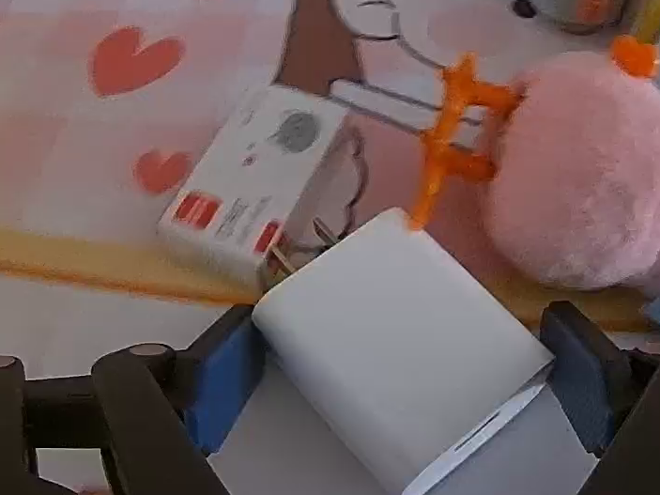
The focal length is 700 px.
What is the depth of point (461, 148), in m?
0.159
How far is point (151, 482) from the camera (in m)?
0.066
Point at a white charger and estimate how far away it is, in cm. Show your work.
Location: (400, 364)
Edge pixels: (319, 415), (475, 279)
Span in pixels = sqrt((475 - 319)^2 + (415 - 279)^2) = 207 px
Real span: about 4.1 cm
Depth = focal length * real span / span in pixels = 700 * 4.1 / 207 = 13.9 cm
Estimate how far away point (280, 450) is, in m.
0.147
